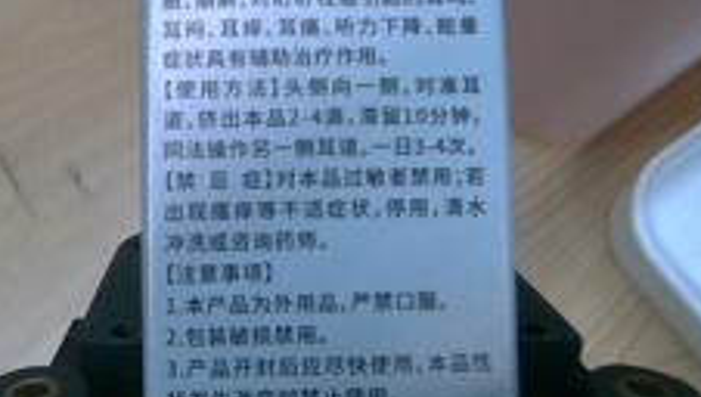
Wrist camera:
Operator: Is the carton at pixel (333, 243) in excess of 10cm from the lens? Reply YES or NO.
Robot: NO
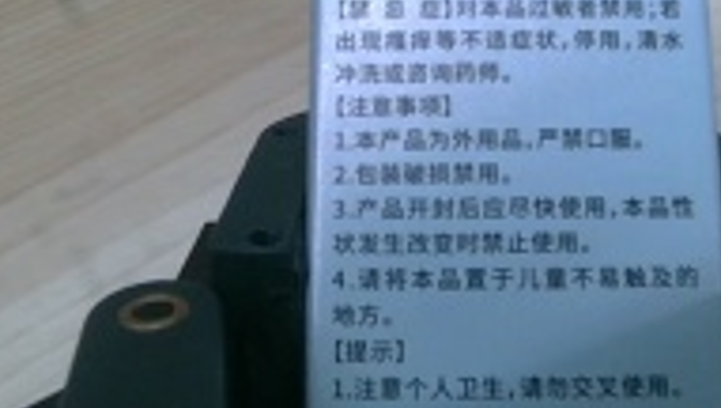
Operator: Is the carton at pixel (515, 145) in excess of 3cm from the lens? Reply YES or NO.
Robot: YES
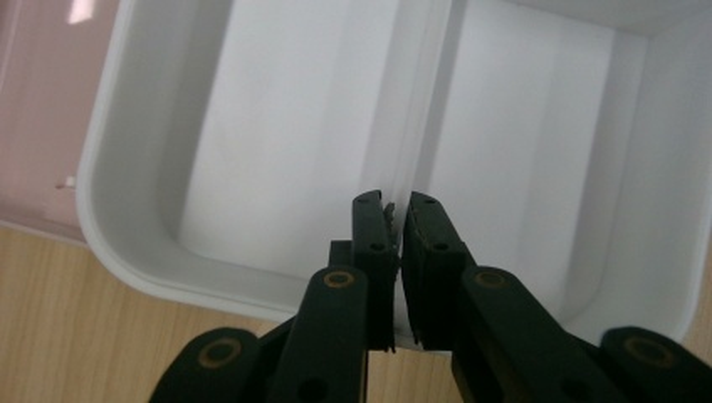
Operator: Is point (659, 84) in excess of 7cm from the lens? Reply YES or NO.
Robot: YES
